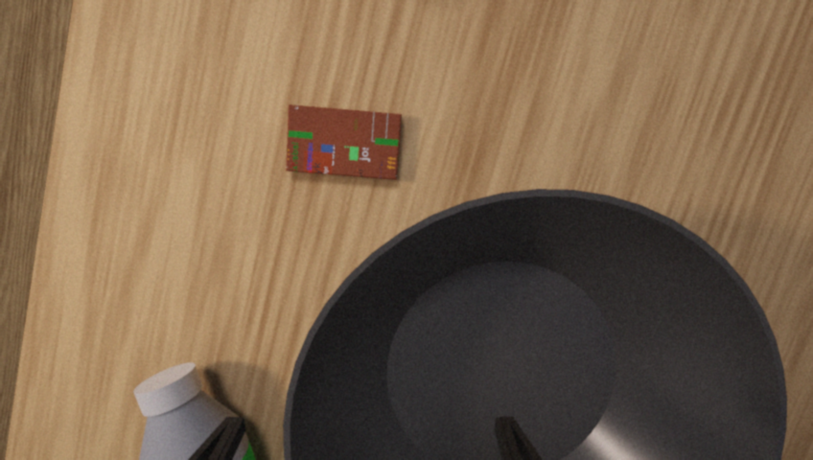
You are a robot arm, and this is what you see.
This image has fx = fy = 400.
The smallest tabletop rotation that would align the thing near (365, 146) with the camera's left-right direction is 5°.
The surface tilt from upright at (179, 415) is 46°.
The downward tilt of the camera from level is 82°.
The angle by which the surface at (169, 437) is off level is 29°.
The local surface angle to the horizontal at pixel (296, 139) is 0°.
